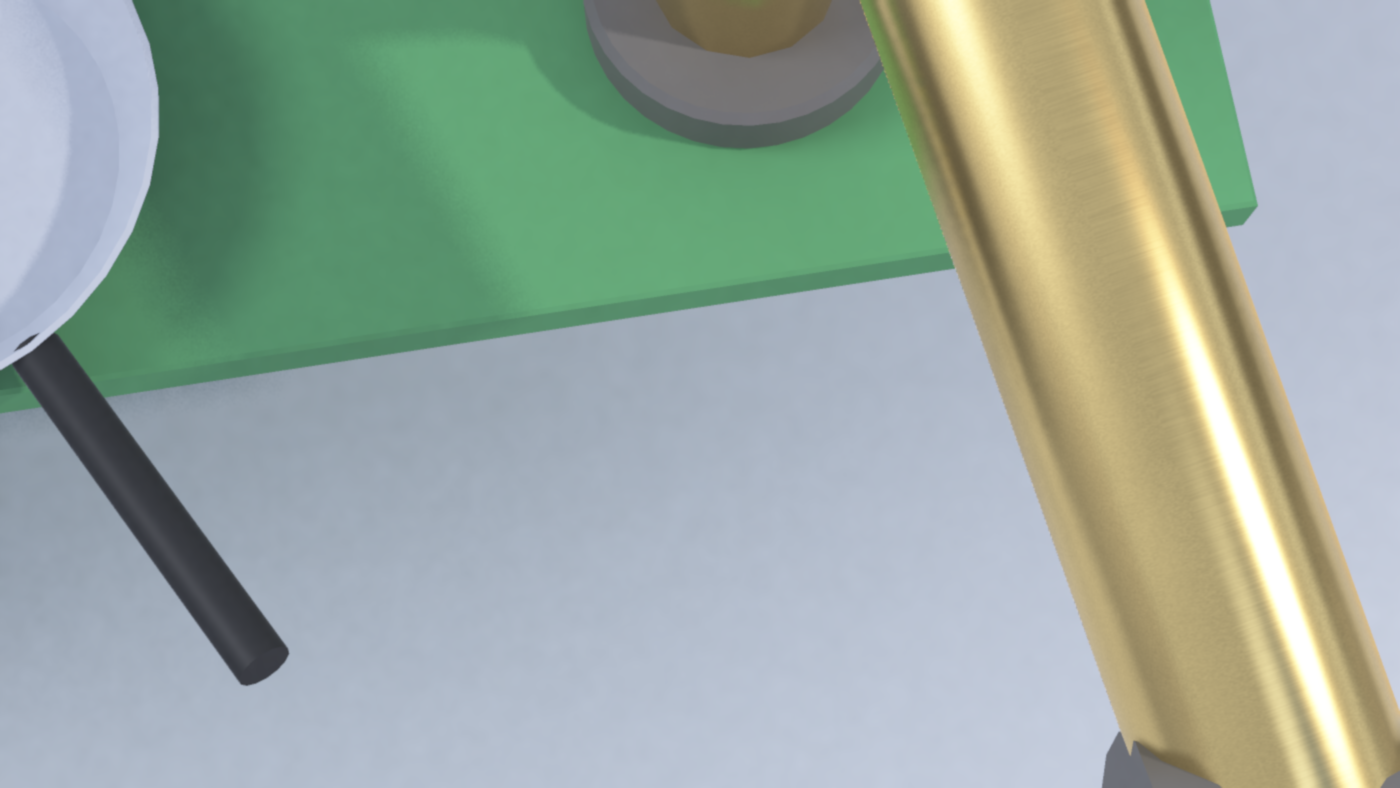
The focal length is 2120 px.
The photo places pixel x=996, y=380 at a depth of 0.6 m.
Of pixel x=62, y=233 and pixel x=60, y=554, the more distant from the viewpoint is pixel x=60, y=554.
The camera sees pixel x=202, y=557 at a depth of 0.8 m.
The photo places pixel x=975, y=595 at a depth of 1.7 m.
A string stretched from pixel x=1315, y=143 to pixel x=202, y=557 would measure 1.2 m.
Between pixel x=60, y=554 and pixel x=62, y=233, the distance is 0.8 m.
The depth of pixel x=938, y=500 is 1.7 m.
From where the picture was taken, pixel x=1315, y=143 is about 1.7 m away.
